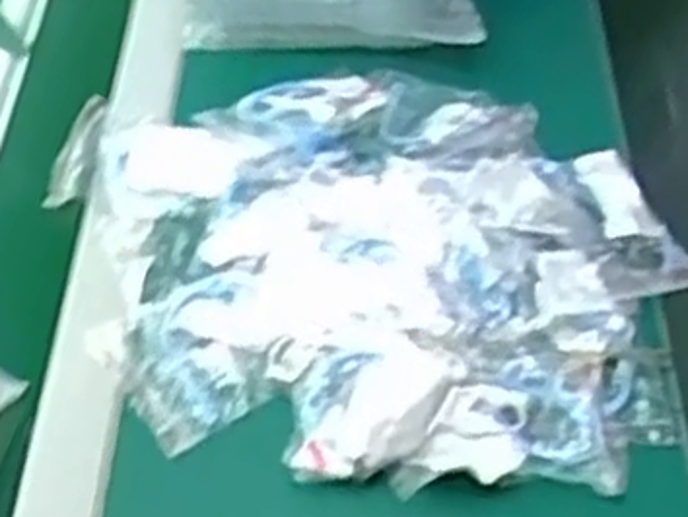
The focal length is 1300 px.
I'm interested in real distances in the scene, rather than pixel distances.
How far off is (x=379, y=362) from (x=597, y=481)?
125 millimetres

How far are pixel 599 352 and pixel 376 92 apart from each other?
0.246 meters

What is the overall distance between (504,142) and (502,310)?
118 mm

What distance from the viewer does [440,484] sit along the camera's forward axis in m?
0.658

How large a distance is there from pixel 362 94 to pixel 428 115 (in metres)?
0.051

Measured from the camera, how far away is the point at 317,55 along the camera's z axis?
0.904 meters

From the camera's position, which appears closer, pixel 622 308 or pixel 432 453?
pixel 432 453

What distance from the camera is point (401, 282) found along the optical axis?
28.22 inches

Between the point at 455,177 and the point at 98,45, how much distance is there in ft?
1.437

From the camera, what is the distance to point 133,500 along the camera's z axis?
2.271 feet

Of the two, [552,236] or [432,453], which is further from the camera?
[552,236]

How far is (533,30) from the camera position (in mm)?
1062

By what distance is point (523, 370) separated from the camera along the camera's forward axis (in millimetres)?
714

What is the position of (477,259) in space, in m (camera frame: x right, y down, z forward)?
(0.075, 0.000, 0.739)

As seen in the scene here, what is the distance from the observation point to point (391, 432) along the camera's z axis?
673mm

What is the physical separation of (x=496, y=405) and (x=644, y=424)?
0.079 metres

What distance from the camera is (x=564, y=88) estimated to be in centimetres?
111.8

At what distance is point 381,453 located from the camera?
66.6 centimetres

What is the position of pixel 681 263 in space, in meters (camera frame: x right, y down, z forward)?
(0.196, 0.002, 0.769)

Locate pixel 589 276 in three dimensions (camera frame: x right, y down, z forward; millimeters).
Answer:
(139, 10, 744)

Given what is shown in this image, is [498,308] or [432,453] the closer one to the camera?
[432,453]
